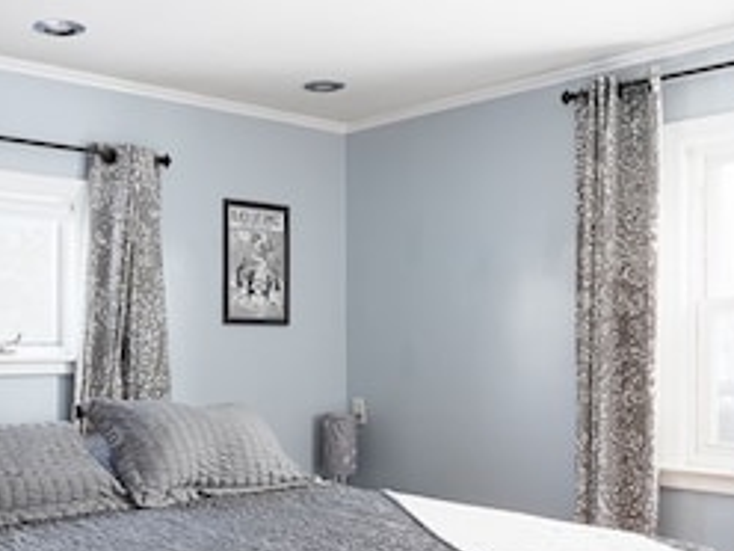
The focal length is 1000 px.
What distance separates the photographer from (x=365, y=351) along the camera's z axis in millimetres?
4856

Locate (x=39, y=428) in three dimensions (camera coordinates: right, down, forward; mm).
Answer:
(-1065, 495, 3126)

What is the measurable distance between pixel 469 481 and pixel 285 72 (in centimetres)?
189

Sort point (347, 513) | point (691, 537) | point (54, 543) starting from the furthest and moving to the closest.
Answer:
point (691, 537), point (347, 513), point (54, 543)

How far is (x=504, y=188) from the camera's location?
4359mm

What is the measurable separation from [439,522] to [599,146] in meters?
1.71

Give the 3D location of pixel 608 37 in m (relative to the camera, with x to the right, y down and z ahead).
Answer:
(0.82, -0.83, 3.77)

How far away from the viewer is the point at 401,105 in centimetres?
465

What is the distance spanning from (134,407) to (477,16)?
1.75m

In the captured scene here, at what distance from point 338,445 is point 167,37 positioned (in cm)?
203

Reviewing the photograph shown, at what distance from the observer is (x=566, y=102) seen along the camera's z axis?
412 cm

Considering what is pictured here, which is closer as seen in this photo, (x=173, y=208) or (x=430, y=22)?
(x=430, y=22)

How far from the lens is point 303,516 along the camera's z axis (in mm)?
2972

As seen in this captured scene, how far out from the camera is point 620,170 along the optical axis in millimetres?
3922

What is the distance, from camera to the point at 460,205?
4495 millimetres

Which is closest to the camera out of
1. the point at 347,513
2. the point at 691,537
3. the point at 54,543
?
the point at 54,543

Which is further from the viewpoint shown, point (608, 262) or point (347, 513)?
point (608, 262)

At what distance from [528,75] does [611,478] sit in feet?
5.30

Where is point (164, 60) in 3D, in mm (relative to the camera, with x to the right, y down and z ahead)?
(-775, -810, 3782)

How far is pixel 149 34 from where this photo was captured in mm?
3455

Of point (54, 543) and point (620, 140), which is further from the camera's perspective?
point (620, 140)

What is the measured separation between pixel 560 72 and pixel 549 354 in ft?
3.64

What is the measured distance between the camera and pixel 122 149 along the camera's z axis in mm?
3973
